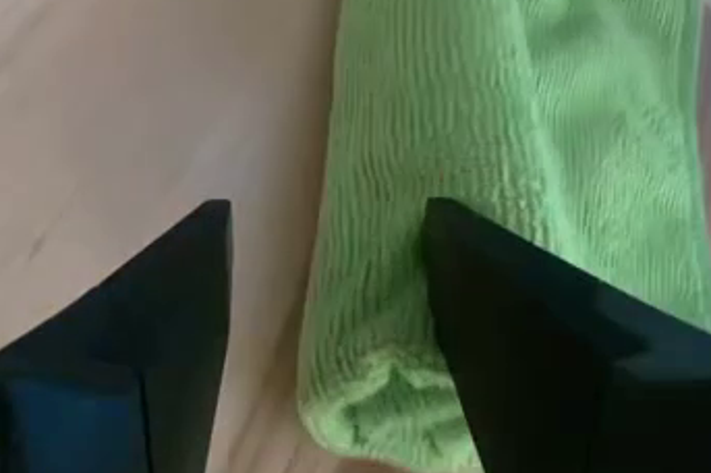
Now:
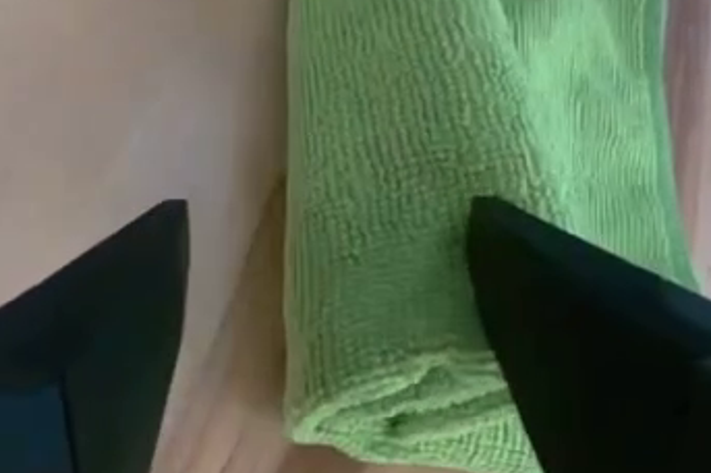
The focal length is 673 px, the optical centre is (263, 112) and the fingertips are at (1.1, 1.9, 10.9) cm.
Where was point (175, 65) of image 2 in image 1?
[230, 86]
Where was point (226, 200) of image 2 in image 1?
[271, 217]
